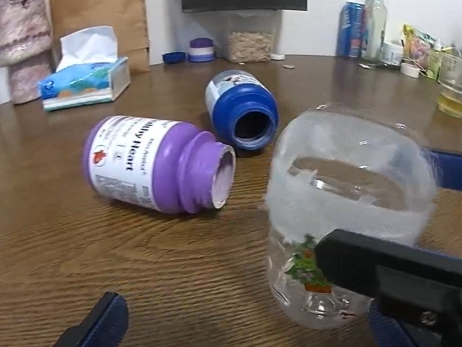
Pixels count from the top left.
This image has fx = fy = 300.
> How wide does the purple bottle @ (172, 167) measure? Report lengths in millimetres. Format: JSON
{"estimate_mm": 58}
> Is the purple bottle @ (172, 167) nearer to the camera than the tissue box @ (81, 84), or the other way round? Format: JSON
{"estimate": "purple bottle"}
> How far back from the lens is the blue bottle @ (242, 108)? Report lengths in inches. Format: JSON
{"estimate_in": 9.5}
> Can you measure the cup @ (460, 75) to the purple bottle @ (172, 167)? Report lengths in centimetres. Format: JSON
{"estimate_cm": 51.4}
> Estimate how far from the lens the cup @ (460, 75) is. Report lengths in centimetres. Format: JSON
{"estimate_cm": 38.4}
